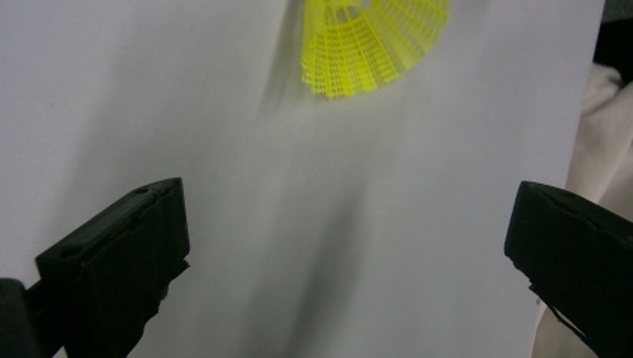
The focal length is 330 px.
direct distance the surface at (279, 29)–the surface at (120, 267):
14.0 centimeters
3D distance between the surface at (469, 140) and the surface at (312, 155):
8.5 centimeters
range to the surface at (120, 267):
6.3 centimeters
